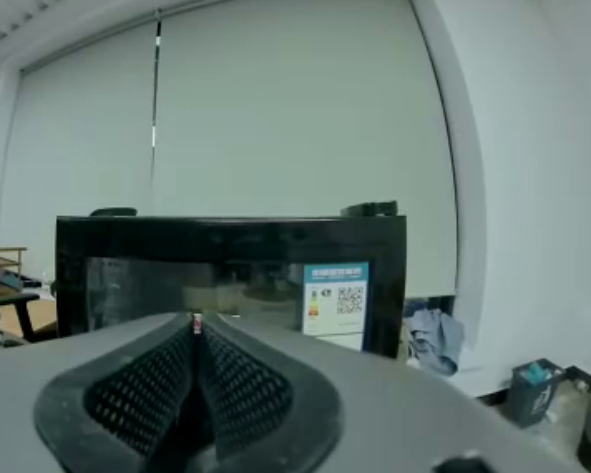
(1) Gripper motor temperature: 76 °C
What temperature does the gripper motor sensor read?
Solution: It reads 76 °C.
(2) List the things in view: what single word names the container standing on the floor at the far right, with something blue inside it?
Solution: Bin
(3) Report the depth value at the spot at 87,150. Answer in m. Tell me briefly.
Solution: About 1.28 meters from the camera.
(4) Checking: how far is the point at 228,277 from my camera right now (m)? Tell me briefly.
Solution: Roughly 0.27 meters from the viewpoint.
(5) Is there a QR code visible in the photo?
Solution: Yes, there is.
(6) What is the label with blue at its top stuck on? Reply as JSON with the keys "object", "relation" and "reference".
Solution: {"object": "label", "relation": "on", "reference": "front of the black appliance"}
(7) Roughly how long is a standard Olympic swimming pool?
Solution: A standard Olympic swimming pool is 50 metres long.
